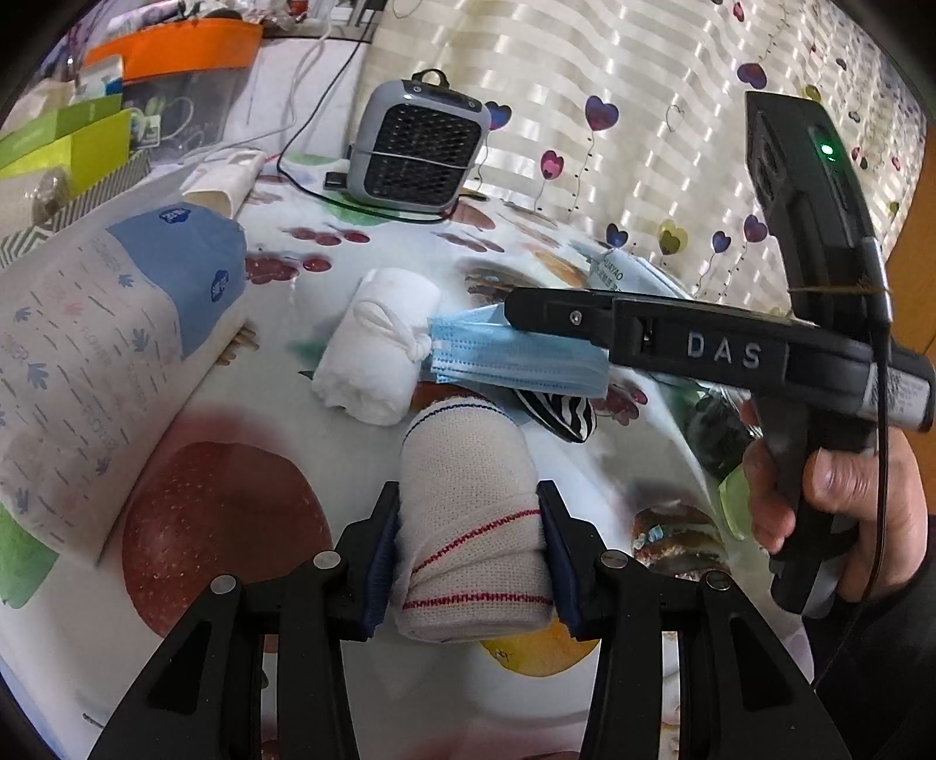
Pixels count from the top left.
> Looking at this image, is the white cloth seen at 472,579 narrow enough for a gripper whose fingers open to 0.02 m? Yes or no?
no
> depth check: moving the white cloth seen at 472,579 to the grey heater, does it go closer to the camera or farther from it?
farther
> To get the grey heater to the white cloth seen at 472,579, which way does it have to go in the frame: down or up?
down
